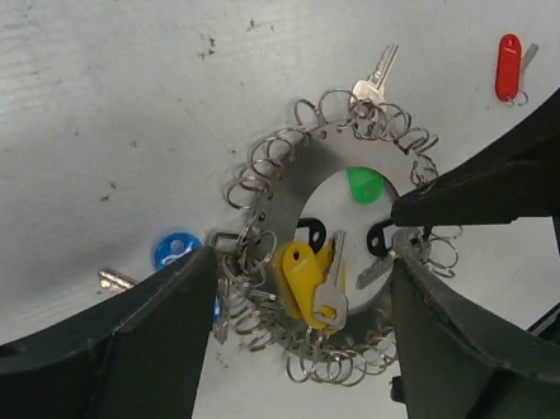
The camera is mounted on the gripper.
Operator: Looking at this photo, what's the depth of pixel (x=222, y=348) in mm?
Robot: 252 millimeters, roughly.
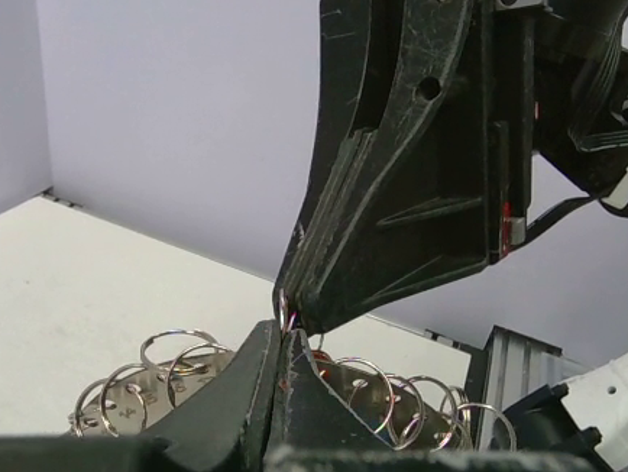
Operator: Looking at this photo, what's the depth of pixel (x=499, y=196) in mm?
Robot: 194 millimeters, roughly.
